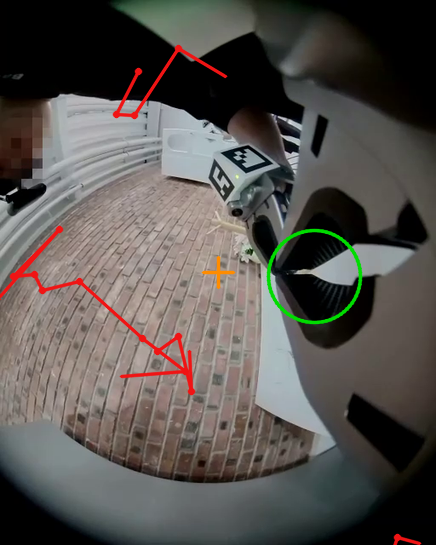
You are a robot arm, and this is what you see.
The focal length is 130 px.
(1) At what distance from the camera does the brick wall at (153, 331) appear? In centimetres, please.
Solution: 46.0 centimetres
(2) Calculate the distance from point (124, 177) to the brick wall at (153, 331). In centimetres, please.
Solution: 201.9 centimetres
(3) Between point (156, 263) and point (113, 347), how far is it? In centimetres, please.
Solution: 44.0 centimetres
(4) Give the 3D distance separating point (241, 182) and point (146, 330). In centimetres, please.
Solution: 55.9 centimetres
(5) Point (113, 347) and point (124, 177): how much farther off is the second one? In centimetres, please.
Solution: 93.5 centimetres
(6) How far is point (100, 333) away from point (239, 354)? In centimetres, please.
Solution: 58.3 centimetres
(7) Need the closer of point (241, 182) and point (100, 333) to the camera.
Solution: point (241, 182)
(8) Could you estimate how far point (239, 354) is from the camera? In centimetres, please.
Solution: 47.6 centimetres
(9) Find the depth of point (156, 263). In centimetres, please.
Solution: 64.9 centimetres
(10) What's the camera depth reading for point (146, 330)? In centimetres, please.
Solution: 45.5 centimetres
